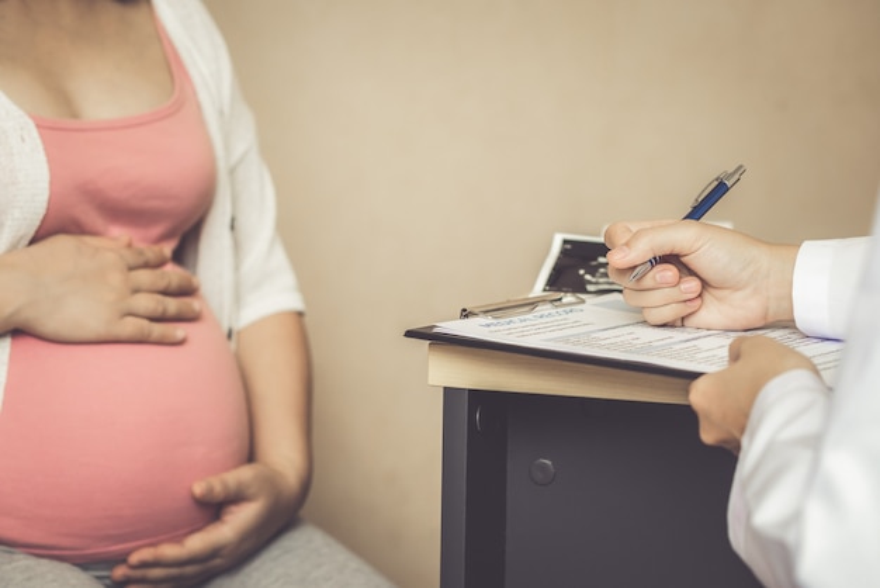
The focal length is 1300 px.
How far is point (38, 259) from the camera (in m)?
1.019
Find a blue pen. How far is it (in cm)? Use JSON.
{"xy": [699, 208], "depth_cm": 94.4}
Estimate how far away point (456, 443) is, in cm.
86.6
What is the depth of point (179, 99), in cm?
116.1
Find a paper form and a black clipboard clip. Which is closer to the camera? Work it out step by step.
Paper form: pixel (633, 338), depth ≈ 83.0 cm
Black clipboard clip: pixel (522, 305), depth ≈ 91.5 cm
Compare the depths: 83.0 < 91.5
Answer: paper form
